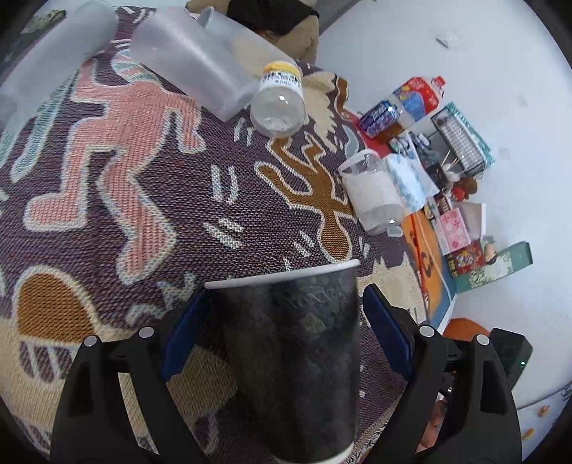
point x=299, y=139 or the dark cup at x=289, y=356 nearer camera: The dark cup at x=289, y=356.
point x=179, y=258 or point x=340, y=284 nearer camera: Point x=340, y=284.
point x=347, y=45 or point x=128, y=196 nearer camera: Point x=128, y=196.
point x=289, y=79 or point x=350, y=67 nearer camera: Point x=289, y=79.
